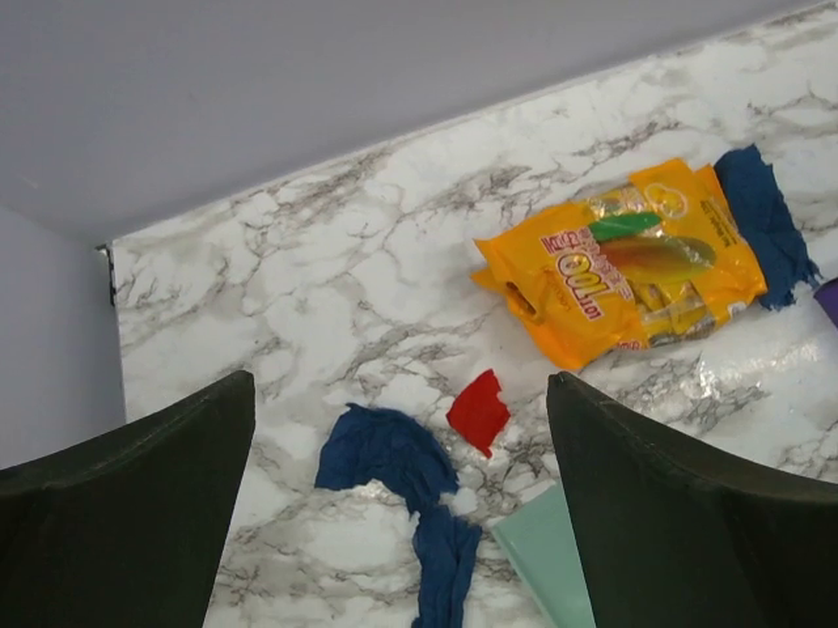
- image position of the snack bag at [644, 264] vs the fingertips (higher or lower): higher
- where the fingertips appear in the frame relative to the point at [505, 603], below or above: above
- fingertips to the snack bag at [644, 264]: 0.299 meters
